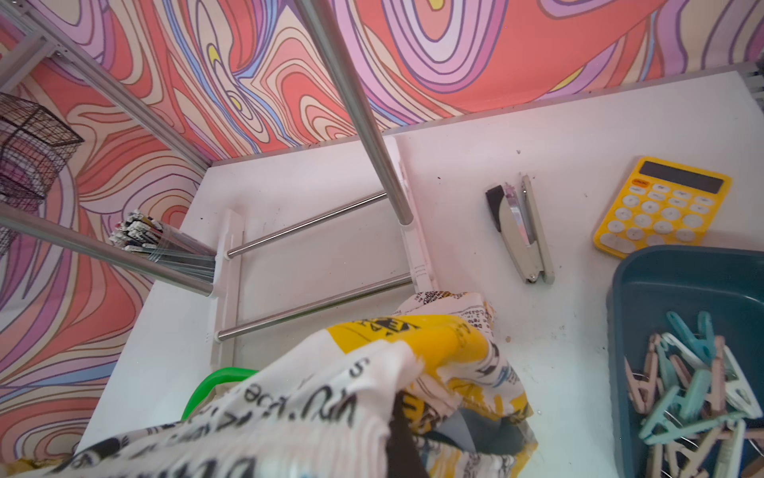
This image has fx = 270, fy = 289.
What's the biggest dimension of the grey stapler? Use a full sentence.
The longest measurement of the grey stapler is around 14.6cm.
